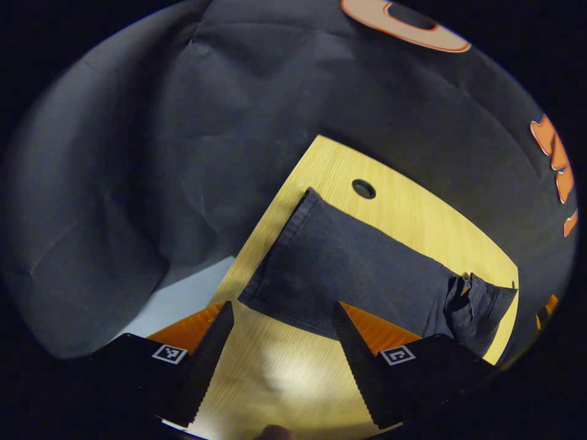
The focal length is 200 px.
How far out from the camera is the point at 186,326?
0.286ft

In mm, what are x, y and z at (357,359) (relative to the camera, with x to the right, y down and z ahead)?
(37, 86, 77)

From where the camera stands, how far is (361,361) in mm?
72

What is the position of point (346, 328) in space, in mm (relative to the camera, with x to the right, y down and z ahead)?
(37, 83, 110)

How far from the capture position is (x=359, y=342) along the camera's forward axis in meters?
0.085

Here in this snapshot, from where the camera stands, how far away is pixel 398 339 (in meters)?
0.075

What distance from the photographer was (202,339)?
3.00 inches

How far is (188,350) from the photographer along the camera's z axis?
2.47 inches

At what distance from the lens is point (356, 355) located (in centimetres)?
7.9

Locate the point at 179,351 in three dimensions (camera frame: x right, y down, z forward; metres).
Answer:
(-0.051, 0.068, 0.058)

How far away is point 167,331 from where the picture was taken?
0.076m

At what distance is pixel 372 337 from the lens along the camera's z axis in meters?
0.083
